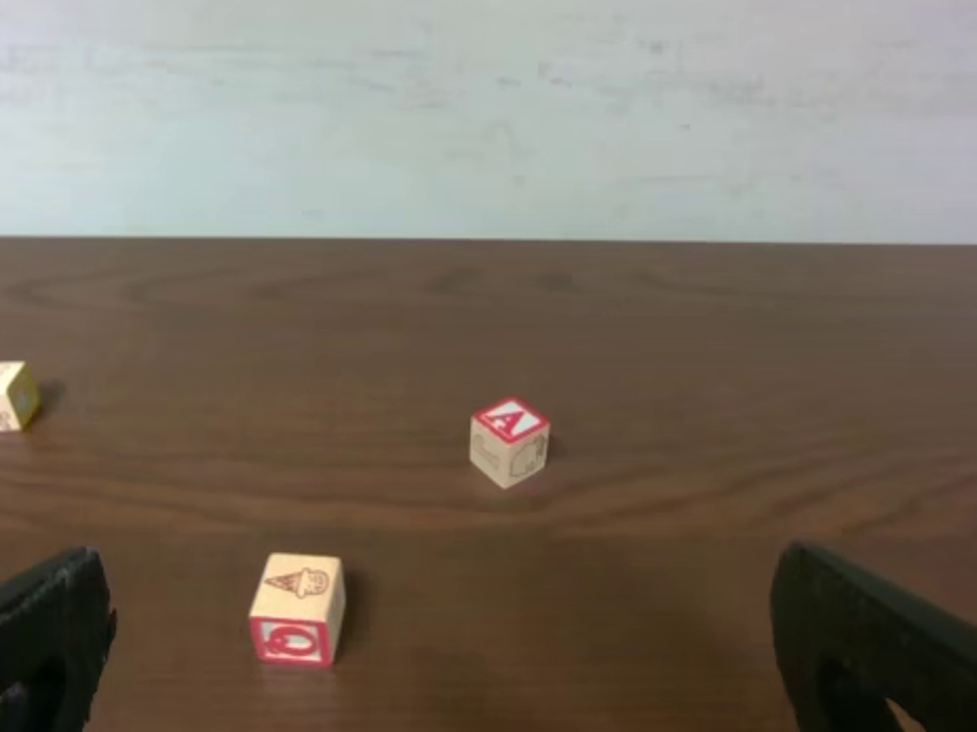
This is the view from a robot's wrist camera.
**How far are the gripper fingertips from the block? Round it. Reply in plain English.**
Approximately 10 inches.

